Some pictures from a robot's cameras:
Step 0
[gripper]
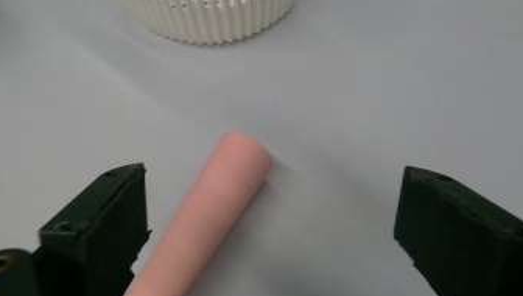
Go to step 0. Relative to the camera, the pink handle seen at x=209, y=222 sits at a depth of 155 millimetres.
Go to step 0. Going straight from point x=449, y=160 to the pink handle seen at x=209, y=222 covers 132 millimetres.
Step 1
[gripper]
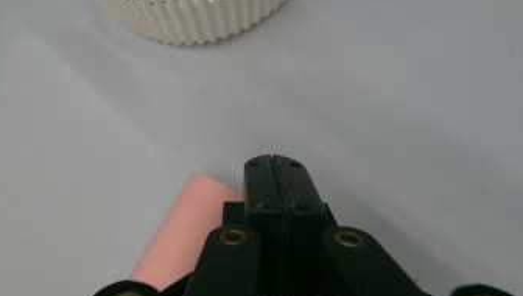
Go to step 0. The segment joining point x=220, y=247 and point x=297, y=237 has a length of 38 millimetres.
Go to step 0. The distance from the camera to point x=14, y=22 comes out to 270 millimetres.
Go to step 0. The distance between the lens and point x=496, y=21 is 247 millimetres.
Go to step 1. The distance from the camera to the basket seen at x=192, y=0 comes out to 172 millimetres.
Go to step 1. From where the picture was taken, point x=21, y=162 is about 174 millimetres away.
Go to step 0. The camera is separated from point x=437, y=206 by 83 millimetres.
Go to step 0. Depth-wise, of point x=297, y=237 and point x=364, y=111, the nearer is point x=297, y=237.
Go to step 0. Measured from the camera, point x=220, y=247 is 164 millimetres away.
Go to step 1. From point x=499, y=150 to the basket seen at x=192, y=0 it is 164 millimetres.
